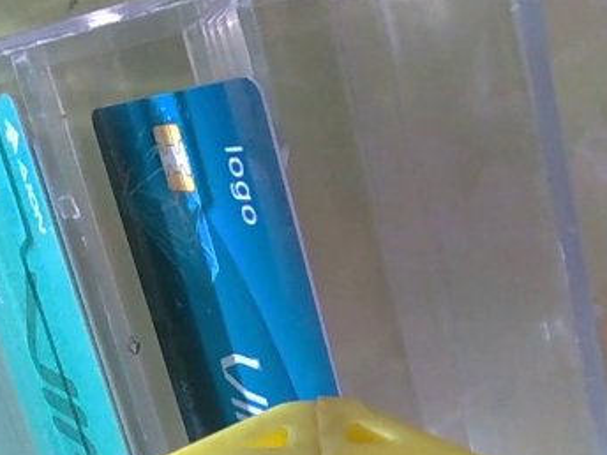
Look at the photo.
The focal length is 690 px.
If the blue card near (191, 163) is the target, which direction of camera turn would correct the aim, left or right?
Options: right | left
left
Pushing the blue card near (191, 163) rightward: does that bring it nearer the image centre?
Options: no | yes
yes
